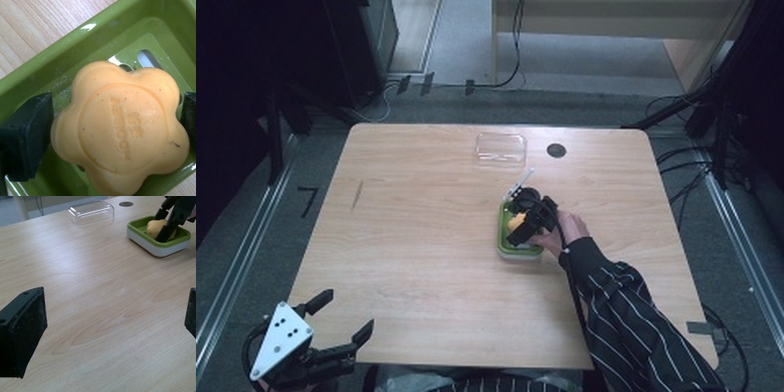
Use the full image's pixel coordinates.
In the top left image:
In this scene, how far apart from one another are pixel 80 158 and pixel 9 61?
3.33 inches

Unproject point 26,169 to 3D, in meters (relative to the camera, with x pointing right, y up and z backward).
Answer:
(-0.027, -0.027, -0.069)

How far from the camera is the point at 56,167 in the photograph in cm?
10.3

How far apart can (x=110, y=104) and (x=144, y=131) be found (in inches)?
0.64

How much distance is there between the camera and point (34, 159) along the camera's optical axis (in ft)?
0.237

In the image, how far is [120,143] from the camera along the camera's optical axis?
0.066 metres

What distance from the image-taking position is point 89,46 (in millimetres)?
95

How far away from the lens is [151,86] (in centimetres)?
7.0

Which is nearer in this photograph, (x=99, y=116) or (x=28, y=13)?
(x=99, y=116)

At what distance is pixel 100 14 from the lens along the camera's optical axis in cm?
8.3

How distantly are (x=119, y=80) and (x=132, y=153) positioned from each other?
29mm

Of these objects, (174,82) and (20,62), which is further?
(20,62)

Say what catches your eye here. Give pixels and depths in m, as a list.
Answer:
- orange soap [120,126]: 0.066 m

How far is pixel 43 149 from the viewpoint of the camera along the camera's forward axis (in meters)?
0.081

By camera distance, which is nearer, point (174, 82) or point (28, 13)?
point (174, 82)

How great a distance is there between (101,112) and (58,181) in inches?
2.40

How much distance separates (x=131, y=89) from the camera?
6.8 centimetres

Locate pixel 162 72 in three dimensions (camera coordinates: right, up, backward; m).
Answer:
(0.028, 0.011, -0.075)
